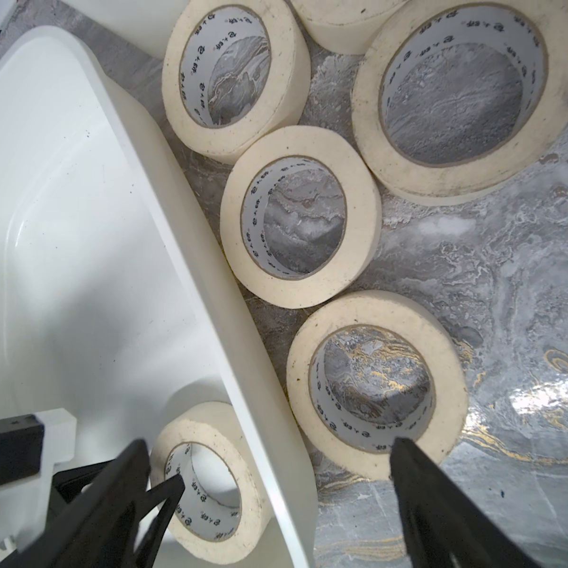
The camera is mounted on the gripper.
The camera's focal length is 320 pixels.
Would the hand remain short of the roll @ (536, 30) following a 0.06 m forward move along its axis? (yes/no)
yes
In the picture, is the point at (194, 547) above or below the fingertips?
The point at (194, 547) appears below the fingertips in the picture.
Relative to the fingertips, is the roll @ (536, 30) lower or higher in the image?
The roll @ (536, 30) is higher in the image.
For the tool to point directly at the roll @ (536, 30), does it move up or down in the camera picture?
Shift up.
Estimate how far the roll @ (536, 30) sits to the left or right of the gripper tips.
It comes to 0.132 m to the right.
